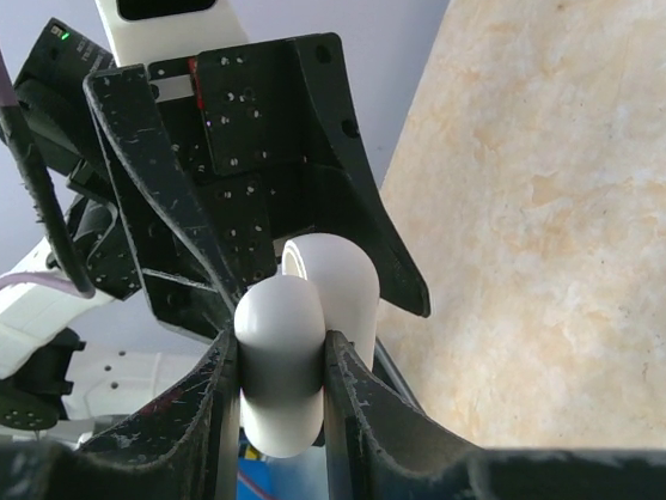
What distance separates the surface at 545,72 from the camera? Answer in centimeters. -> 47.5 cm
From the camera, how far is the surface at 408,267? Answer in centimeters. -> 18.3 cm
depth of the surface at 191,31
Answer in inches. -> 8.3 in
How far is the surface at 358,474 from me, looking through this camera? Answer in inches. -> 2.9 in
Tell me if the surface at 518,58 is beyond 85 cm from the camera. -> No
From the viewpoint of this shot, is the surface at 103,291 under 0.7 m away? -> Yes
